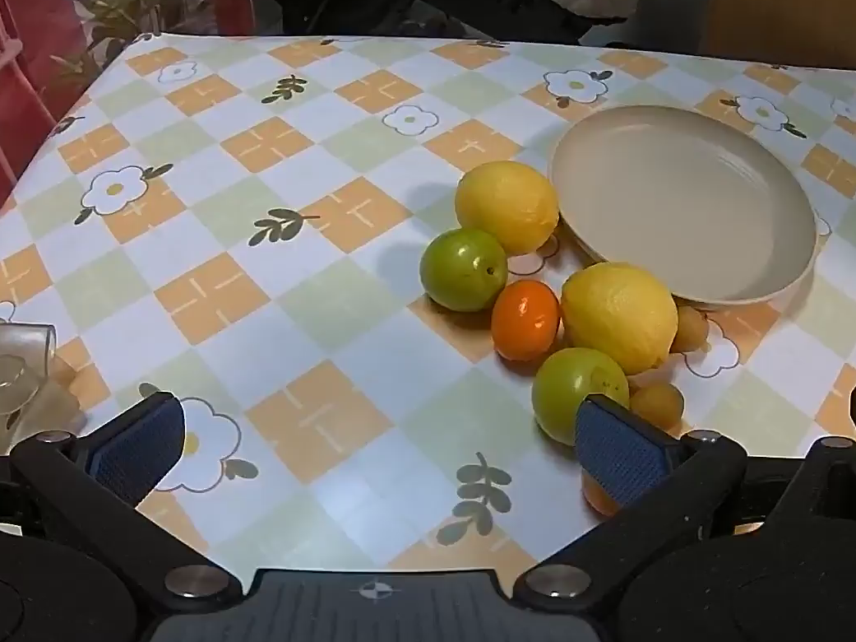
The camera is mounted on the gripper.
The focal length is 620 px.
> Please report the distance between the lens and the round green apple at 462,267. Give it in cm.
32cm
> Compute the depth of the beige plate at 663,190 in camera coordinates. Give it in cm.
40cm
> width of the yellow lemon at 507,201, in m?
0.06m
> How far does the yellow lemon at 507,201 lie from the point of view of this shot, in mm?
339mm
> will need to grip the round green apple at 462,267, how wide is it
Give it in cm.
5cm
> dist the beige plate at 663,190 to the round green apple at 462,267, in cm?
18cm
